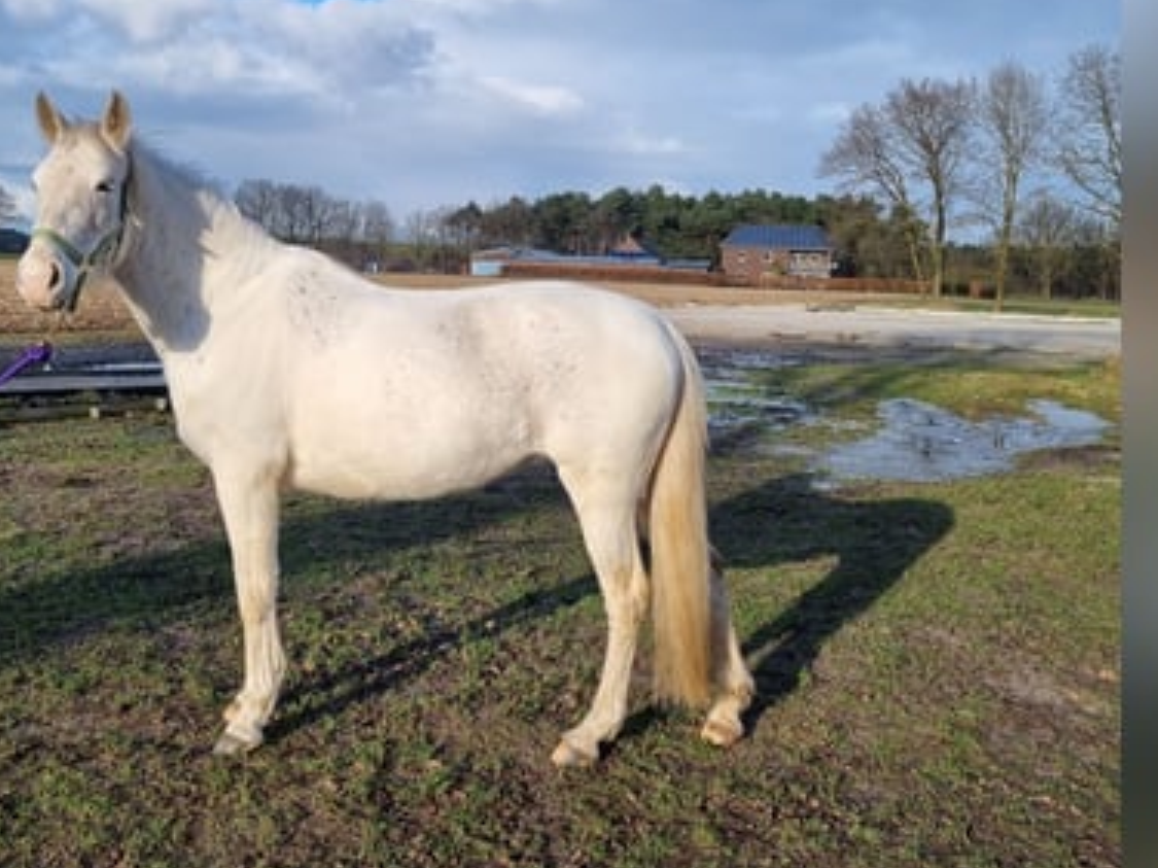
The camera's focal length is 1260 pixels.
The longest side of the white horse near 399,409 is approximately 225 cm.
